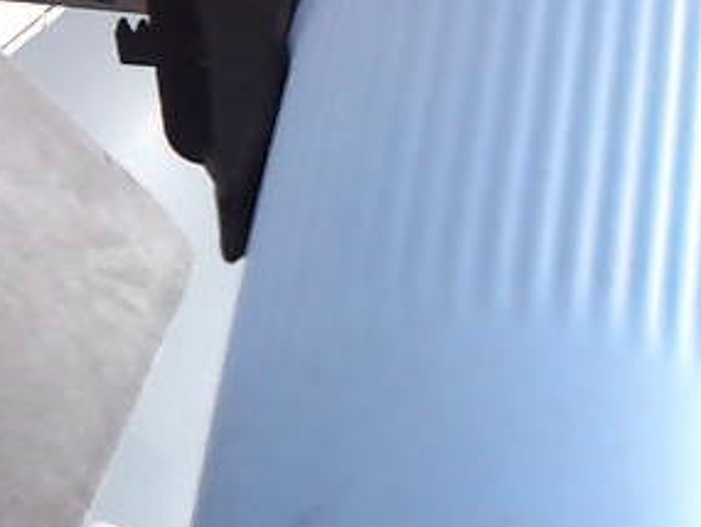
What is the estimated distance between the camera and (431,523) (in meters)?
0.080

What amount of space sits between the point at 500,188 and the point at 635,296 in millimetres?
14

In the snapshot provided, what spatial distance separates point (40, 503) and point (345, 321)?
529 mm

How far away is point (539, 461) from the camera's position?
0.081m

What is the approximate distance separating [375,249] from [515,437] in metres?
0.021

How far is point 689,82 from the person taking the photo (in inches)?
3.91

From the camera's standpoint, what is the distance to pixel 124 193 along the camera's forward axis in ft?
2.910

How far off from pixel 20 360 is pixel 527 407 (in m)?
0.604

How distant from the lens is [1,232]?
0.726 metres

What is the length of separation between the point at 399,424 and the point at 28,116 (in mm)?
814

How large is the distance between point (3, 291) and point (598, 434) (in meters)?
0.640

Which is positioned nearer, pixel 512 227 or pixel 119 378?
pixel 512 227

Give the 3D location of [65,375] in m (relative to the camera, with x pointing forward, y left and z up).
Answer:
(0.673, 0.164, -0.066)

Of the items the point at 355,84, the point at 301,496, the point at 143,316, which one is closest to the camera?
the point at 301,496

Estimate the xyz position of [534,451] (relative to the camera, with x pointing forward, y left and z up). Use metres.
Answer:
(0.082, -0.014, -0.014)

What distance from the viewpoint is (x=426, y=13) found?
0.105m

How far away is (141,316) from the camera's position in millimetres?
783

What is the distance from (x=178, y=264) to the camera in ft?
2.883

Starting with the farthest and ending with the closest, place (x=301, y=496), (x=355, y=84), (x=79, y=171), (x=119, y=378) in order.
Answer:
1. (x=79, y=171)
2. (x=119, y=378)
3. (x=355, y=84)
4. (x=301, y=496)

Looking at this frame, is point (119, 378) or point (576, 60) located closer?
point (576, 60)

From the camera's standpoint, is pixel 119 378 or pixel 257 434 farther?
pixel 119 378

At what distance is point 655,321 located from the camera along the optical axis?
0.088 m

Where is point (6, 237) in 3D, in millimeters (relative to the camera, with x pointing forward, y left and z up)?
(726, 210, 15)
